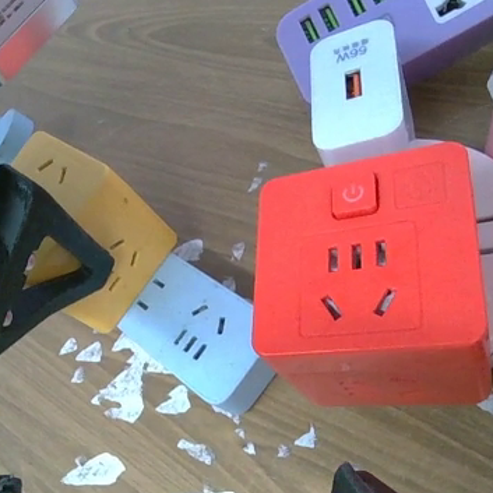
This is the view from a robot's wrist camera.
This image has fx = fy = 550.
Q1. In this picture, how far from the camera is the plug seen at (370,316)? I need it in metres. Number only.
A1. 0.140

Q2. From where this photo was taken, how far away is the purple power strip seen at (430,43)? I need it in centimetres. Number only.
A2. 23.0

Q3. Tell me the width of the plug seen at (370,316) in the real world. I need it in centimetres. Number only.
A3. 5.8

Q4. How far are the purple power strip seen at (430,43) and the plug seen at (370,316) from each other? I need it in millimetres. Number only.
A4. 158

